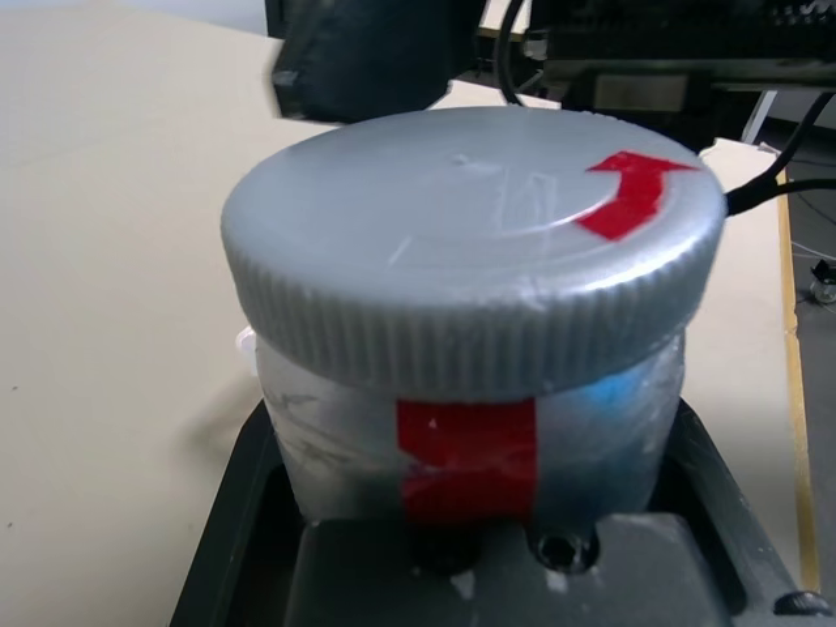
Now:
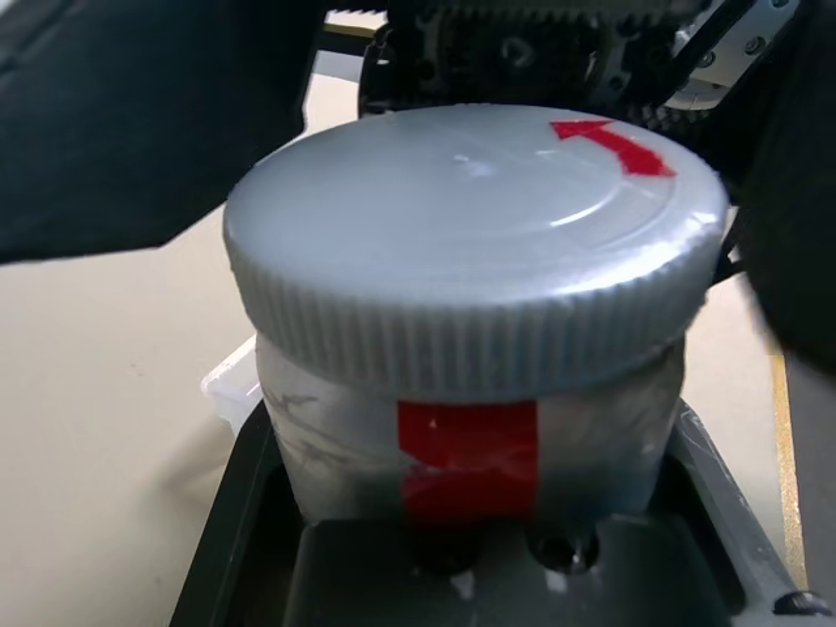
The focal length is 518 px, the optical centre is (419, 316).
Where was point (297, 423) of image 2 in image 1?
on the gripper
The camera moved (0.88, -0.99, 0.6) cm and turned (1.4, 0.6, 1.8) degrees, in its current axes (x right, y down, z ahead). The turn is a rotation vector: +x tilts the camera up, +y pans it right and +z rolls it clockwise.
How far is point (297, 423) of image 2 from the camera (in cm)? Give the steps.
Match in image 1: it moves with the camera, so can't triangulate
Depth ≈ 6.8 cm
